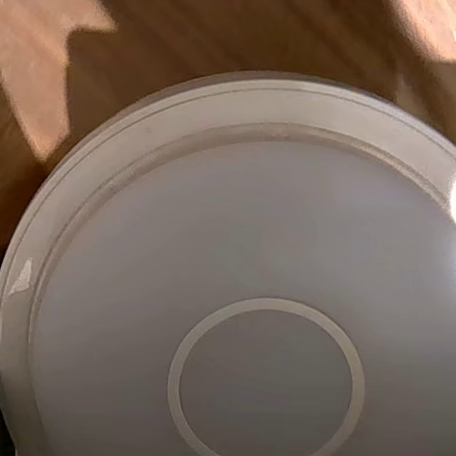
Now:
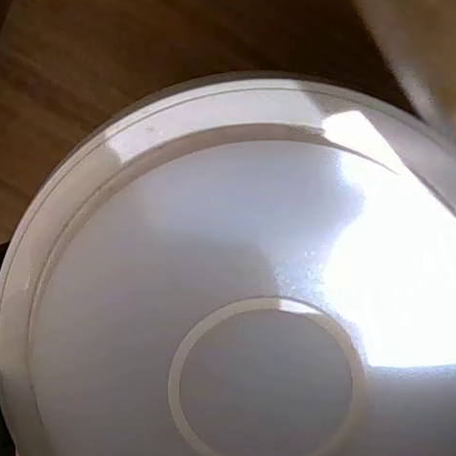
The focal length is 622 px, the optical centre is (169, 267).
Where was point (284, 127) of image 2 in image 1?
moved
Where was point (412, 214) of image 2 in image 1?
moved
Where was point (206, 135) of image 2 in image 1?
moved
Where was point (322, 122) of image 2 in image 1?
moved
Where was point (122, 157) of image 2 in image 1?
moved
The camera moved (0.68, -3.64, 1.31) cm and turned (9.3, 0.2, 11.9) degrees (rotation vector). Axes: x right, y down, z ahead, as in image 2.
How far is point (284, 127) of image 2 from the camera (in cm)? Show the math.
Same point in image 1: it moved, so can't triangulate
Depth by eye ≈ 7.2 cm
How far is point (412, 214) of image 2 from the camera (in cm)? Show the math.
Same point in image 1: it moved, so can't triangulate
Depth by eye ≈ 7.2 cm
